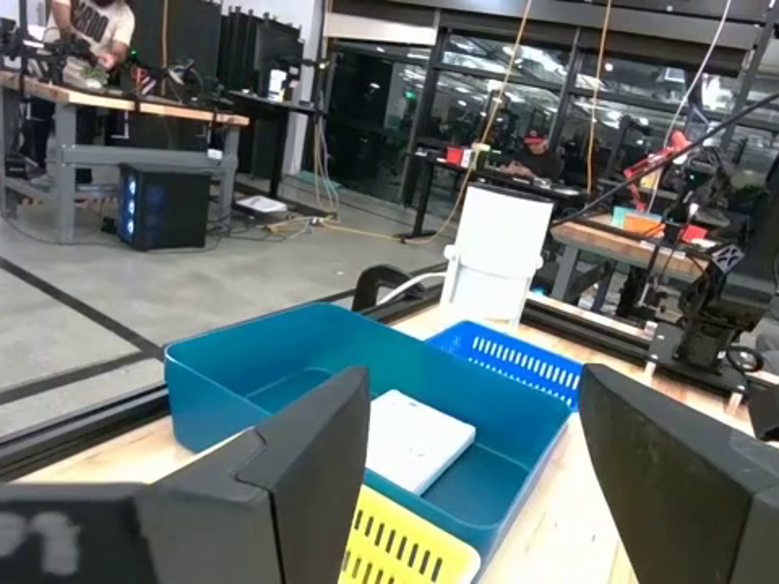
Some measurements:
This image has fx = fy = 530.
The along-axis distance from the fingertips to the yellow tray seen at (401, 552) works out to 11.3 cm.
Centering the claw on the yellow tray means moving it 2.6 cm to the left and 16.1 cm down.
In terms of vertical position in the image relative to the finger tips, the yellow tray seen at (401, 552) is further down.
